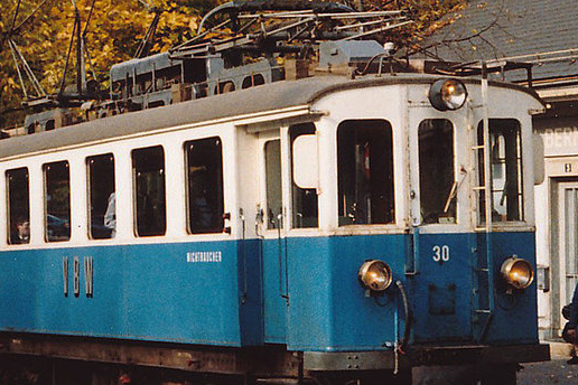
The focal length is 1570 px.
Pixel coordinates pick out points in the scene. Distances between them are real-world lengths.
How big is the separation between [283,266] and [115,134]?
9.72ft

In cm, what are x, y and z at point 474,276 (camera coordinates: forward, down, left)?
(1297, 69, -152)

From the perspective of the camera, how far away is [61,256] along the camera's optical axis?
16356mm

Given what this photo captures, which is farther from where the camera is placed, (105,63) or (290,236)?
(105,63)

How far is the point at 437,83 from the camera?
13.0m

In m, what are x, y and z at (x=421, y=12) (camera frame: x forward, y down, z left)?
(27.30, -3.12, -2.30)

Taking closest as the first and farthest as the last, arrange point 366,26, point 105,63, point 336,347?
point 336,347
point 366,26
point 105,63

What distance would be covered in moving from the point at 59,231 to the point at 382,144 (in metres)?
4.78

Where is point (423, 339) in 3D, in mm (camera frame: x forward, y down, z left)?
(12682, 1184, -1082)

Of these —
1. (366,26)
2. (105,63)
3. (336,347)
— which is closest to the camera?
(336,347)

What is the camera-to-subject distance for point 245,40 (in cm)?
1465

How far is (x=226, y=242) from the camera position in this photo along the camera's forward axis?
13412mm

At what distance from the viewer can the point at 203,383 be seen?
14323 mm

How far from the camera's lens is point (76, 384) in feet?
56.4

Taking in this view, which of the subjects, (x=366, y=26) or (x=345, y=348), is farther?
(x=366, y=26)

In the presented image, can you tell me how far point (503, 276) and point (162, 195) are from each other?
10.7 ft

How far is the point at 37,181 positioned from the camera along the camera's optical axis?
16.9 metres

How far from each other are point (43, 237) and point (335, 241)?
5.19 metres

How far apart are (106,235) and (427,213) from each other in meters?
3.81

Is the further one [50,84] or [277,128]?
[50,84]

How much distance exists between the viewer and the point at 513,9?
2673cm

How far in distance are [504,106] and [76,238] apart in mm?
4849

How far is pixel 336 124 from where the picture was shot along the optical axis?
12769mm
